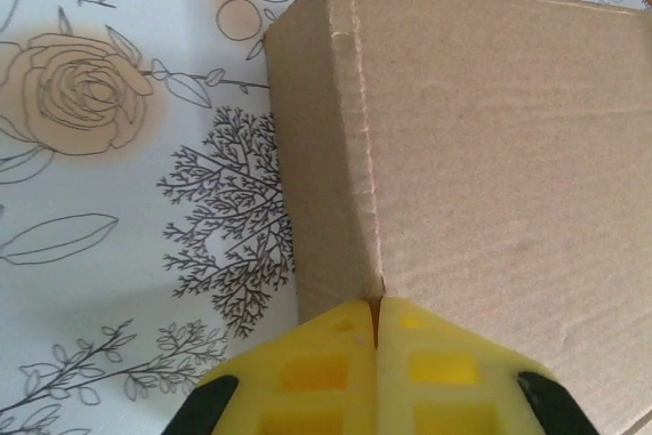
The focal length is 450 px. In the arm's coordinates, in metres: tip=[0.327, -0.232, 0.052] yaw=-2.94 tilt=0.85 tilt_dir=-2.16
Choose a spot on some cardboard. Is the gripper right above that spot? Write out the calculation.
Cardboard: pixel (506, 160)
Spot straight below the gripper: (305, 302)
Offset right in the image ≈ 0.037 m
Offset up in the image ≈ 0.036 m
Image right, in the arm's axes = (cos(yaw), sin(yaw)) = (cos(-2.94), sin(-2.94)) = (-0.980, -0.200)
Image up, in the arm's axes = (-sin(yaw), cos(yaw)) = (0.200, -0.980)
Move = offset right × image right + offset up × image up = 0.037 × (-0.980, -0.200) + 0.036 × (0.200, -0.980) = (-0.029, -0.043) m
New position = tip + move = (0.327, -0.232) + (-0.029, -0.043) = (0.298, -0.275) m
Distance to move = √((-0.029)² + (-0.043)²) = 0.052 m
Lined up (within 0.02 m)? 0.052 ≥ 0.02, so no
